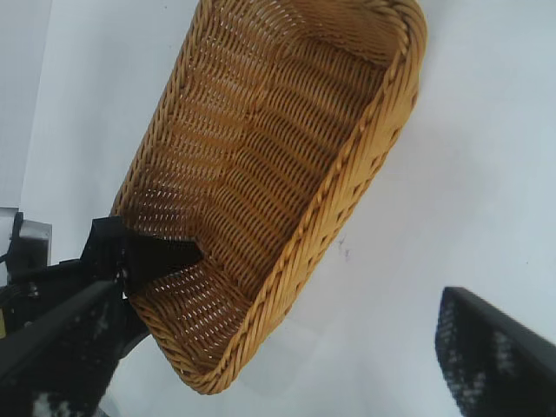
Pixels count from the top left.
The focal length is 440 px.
Query: distance from camera to pixel (135, 362)?
Result: It's about 45.6 cm away.
Query: how far away is pixel (538, 208) from the camera in this shot
Result: Close to 26.6 cm.
Query: Camera-to-pixel (373, 84) range?
Result: I'd estimate 33.1 cm.
